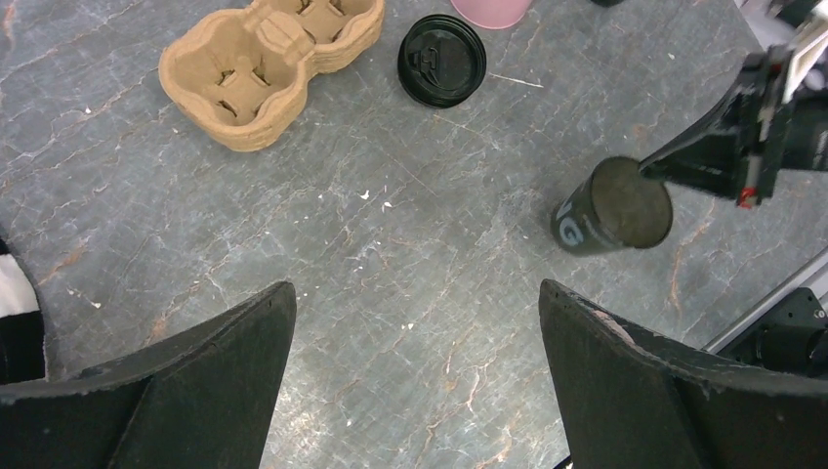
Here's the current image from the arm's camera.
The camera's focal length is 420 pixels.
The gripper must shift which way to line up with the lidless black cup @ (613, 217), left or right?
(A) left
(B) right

B

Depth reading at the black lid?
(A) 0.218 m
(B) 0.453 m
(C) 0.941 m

B

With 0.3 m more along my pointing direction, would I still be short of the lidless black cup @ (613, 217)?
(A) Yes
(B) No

B

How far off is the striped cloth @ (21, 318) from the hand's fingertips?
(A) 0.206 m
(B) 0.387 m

B

